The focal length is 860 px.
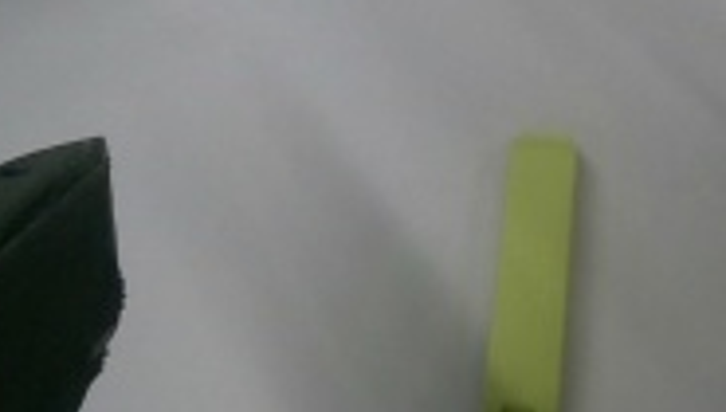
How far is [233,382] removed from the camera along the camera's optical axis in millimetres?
170

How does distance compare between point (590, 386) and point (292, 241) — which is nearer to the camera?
point (590, 386)

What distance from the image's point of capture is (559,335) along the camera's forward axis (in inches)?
6.14

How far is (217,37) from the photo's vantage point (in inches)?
7.83

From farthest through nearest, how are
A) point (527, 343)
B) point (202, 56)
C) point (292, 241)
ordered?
point (202, 56) → point (292, 241) → point (527, 343)

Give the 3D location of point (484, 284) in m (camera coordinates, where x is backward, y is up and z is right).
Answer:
(-0.167, -0.015, 0.024)

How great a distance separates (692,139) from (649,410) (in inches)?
2.15

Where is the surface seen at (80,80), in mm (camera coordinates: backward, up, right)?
(-201, 30, -66)

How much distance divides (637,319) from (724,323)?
0.015 m

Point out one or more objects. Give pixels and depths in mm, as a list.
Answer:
- green strip [527, 304]: 159 mm

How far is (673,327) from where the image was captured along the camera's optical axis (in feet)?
0.519

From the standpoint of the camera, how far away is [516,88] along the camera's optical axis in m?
0.181

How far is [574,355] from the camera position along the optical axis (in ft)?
0.524

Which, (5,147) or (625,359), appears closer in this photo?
(625,359)

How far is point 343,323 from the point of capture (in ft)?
0.557

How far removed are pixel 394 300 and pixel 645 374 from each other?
4.9cm

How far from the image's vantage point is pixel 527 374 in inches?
6.09
